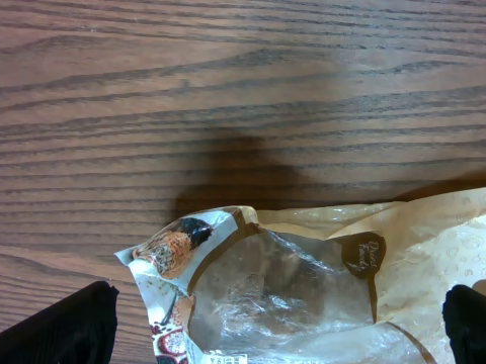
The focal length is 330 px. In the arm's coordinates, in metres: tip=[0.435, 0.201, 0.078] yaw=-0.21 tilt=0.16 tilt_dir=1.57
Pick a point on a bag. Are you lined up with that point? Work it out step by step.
Bag: pixel (272, 283)
Spot straight below the gripper: (293, 222)
Error right in the image ≈ -0.009 m
Error up in the image ≈ -0.022 m
Image right, in the arm's axes = (cos(yaw), sin(yaw)) = (cos(-0.21), sin(-0.21)) = (0.978, -0.208)
Image up, in the arm's axes = (-sin(yaw), cos(yaw)) = (0.208, 0.978)
Move = error right · image right + error up · image up = -0.009 · (0.978, -0.208) + (-0.022) · (0.208, 0.978) = (-0.013, -0.020) m
Goal = tip + move = (0.435, 0.201) + (-0.013, -0.020) = (0.422, 0.181) m
Length of the move = √((-0.013)² + (-0.020)²) = 0.024 m
Lined up (within 0.02 m)? 0.024 ≥ 0.02, so no
